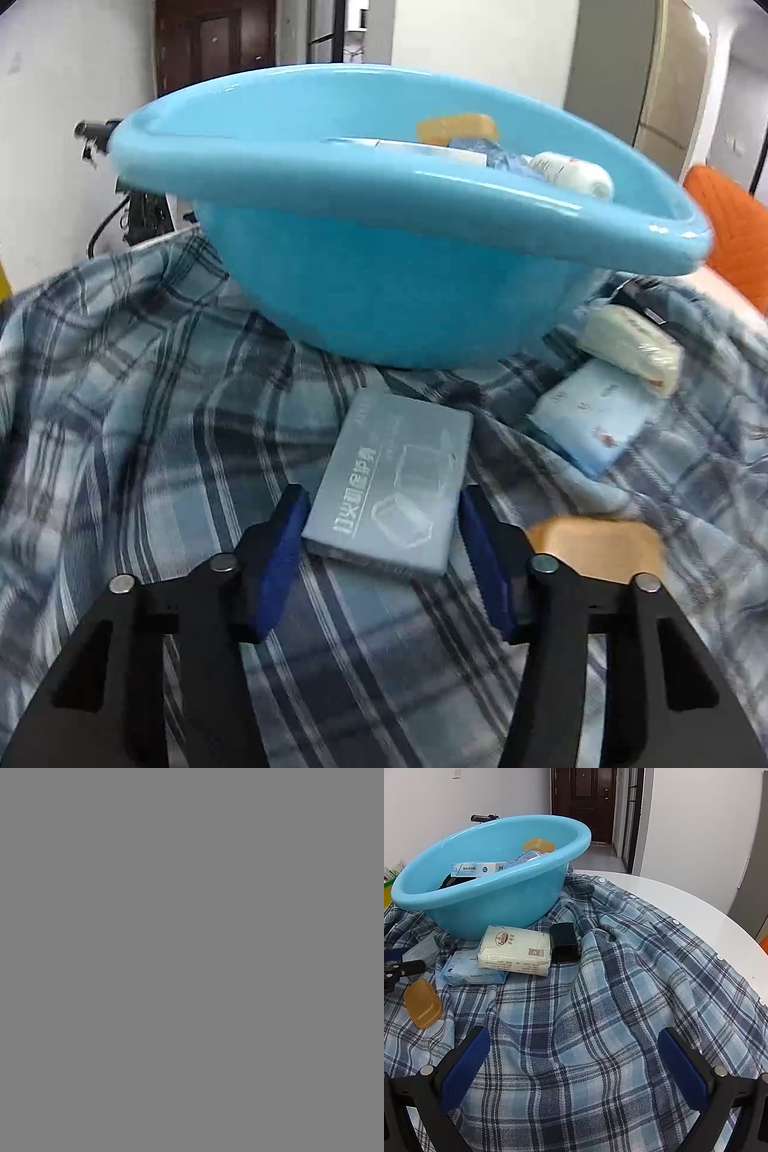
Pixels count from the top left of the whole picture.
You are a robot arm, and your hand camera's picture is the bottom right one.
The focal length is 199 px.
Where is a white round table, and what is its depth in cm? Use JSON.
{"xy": [719, 916], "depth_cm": 34.0}
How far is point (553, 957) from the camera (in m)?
0.226
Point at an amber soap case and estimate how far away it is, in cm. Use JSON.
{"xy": [422, 1003], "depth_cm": 16.9}
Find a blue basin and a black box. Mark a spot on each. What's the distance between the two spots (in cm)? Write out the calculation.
Blue basin: pixel (496, 884), depth ≈ 14.9 cm
Black box: pixel (563, 947), depth ≈ 21.3 cm
Gap across the image ≈ 7.3 cm
Depth gap = 21.3 − 14.9 = 6.4 cm
Total distance = √(gap across the image² + depth gap²) = √(7.3² + 6.4²) = 9.7 cm
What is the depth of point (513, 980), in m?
0.211
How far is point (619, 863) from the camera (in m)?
2.566
